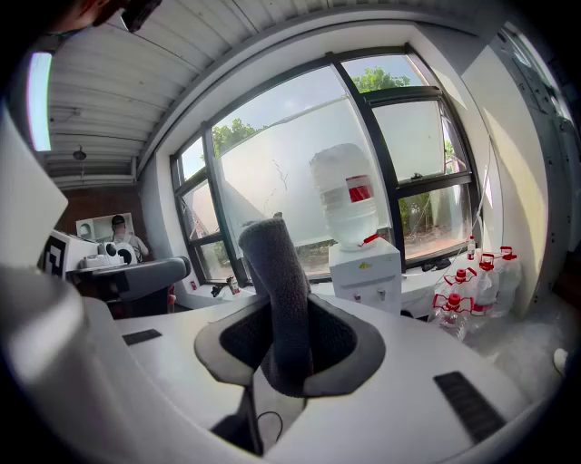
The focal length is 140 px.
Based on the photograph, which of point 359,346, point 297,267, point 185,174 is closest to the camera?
point 359,346

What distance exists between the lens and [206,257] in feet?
6.461

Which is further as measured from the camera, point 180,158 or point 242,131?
point 180,158

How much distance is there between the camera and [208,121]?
1.399 meters

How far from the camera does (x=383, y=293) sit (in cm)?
53.1

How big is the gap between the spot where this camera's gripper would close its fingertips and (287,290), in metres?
0.023

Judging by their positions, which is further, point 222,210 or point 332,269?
point 222,210

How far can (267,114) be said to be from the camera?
116.8 centimetres

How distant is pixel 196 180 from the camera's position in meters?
1.610

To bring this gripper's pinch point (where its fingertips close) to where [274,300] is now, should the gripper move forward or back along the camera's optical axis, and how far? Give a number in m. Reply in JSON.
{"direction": "back", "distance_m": 0.019}

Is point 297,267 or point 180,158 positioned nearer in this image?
point 297,267

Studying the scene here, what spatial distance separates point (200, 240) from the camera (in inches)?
72.88

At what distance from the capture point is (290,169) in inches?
48.18

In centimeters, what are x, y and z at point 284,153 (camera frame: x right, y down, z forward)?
(-6.5, -71.4, 120.7)

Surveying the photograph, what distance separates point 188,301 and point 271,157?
8.057 feet

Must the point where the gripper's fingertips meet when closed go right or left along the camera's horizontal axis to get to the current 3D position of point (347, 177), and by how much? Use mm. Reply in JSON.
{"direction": "right", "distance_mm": 229}

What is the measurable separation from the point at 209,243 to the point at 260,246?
205.8cm

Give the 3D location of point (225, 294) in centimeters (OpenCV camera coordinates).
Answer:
(-78.8, 79.1, 146.7)

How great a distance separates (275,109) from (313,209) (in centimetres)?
110.7

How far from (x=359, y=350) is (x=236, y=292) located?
1680 mm

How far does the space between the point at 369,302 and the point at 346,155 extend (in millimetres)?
670

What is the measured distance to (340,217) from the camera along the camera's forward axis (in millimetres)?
555

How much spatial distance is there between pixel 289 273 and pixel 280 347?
59 millimetres

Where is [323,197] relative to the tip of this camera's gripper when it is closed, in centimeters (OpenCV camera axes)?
(15.1, -19.6, 49.3)

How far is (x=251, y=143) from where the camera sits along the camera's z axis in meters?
1.292

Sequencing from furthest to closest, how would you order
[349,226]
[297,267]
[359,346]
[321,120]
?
[321,120] → [349,226] → [297,267] → [359,346]

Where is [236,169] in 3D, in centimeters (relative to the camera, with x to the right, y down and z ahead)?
(-61.6, -67.4, 141.4)
